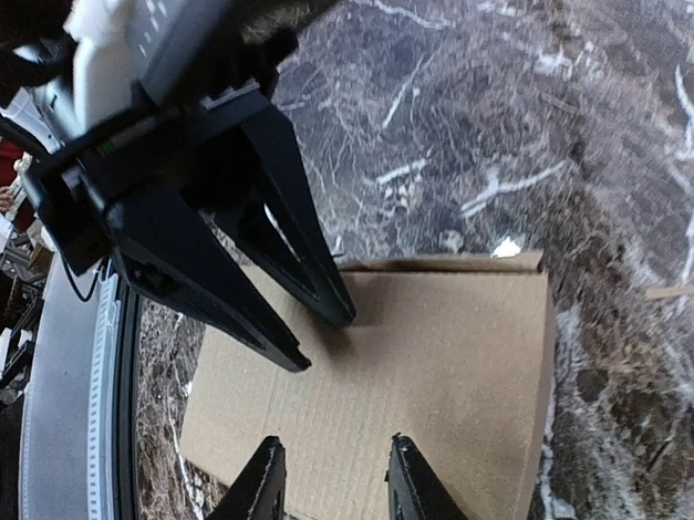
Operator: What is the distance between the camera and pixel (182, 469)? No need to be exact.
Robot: 254 mm
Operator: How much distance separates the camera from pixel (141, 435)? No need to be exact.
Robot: 299 mm
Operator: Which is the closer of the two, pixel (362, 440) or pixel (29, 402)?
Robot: pixel (362, 440)
